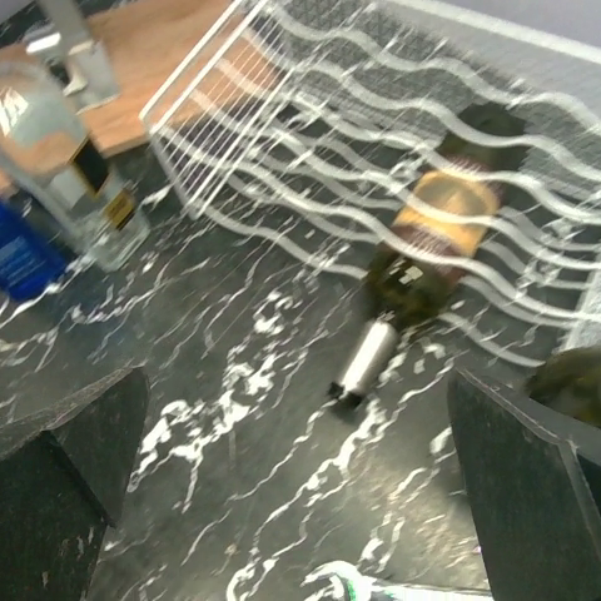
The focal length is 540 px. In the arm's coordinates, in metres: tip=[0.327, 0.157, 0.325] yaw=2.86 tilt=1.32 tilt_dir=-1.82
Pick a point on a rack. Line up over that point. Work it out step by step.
Rack: at (572, 113)
Spot straight below the gripper: (336, 500)
Gap right in the image ≈ 0.207 m
Gap up in the image ≈ 0.285 m
Image right, in the arm's axes = (cos(yaw), sin(yaw)) = (cos(2.86), sin(2.86)) = (-0.961, 0.278)
Image up, in the arm's axes = (-sin(yaw), cos(yaw)) = (-0.278, -0.961)
Move = gap right × image right + gap up × image up = 0.207 × (-0.961, 0.278) + 0.285 × (-0.278, -0.961) = (-0.278, -0.216) m
Target = tip + move = (0.327, 0.157) + (-0.278, -0.216) = (0.049, -0.059) m
Distance to move = √((-0.278)² + (-0.216)²) = 0.352 m
Lined up already (within 0.02 m)? 0.352 ≥ 0.02, so no
